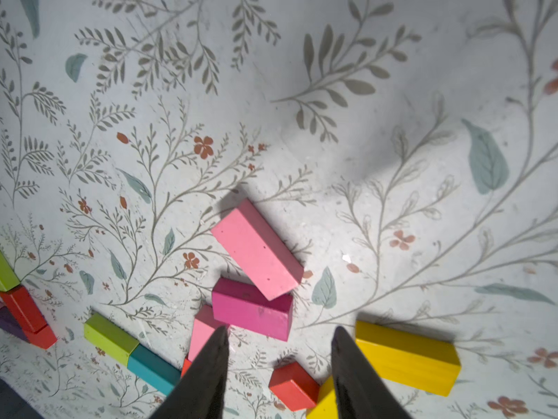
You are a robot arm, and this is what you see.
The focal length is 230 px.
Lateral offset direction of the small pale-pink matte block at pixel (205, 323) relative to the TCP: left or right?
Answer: left
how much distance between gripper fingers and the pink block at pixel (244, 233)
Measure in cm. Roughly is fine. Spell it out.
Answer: seven centimetres
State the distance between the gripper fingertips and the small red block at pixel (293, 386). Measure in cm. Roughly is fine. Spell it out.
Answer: thirteen centimetres
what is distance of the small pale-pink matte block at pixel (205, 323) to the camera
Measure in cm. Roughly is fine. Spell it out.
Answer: nineteen centimetres
